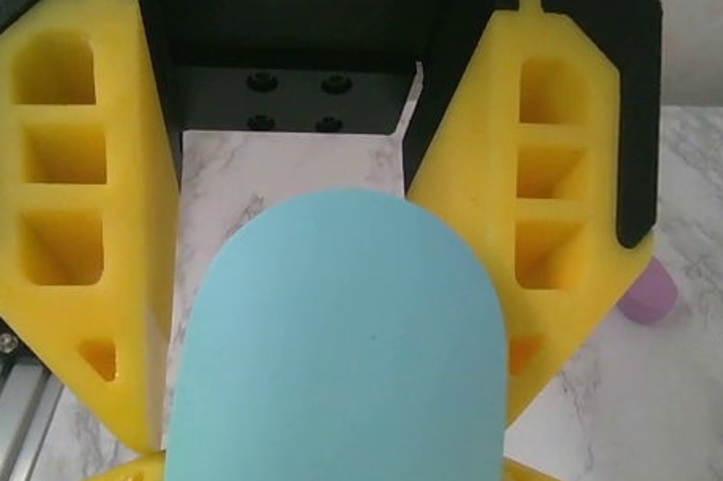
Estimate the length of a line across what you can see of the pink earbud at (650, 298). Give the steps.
Real size ~ 4.5 cm
Opposite edges: (633, 320), (669, 274)
Apparent size = sqrt((669 - 633)**2 + (320 - 274)**2) = 58 px
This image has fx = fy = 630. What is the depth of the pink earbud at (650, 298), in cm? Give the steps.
Depth = focal length * real size / apparent size = 630 * 4.5 / 58 = 48.9 cm
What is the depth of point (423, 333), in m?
0.076
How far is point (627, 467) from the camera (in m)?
0.391
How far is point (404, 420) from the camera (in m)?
0.073
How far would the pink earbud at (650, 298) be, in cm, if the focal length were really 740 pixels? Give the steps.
Depth = focal length * real size / apparent size = 740 * 4.5 / 58 = 57.4 cm
